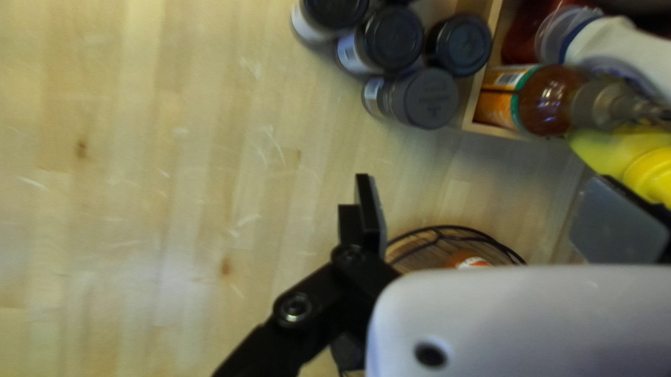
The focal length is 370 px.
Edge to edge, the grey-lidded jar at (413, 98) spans 1.5 inches.
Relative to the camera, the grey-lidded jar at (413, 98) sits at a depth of 10.2 inches.
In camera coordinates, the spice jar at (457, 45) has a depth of 10.3 inches.
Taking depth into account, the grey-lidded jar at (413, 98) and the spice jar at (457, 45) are 2.0 inches apart.
